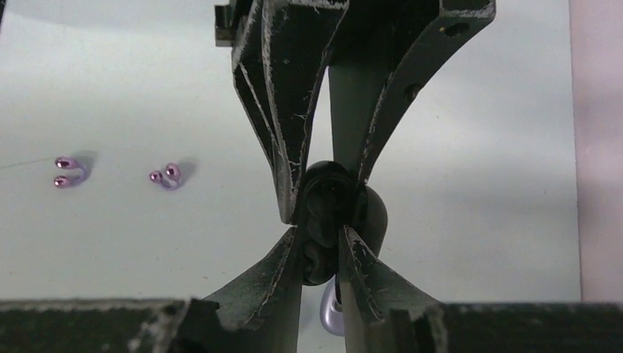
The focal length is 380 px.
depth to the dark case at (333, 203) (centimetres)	17
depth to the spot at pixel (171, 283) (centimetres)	37
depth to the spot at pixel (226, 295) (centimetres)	8
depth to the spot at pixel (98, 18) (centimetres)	40
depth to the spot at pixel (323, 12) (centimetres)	10
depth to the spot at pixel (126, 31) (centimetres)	41
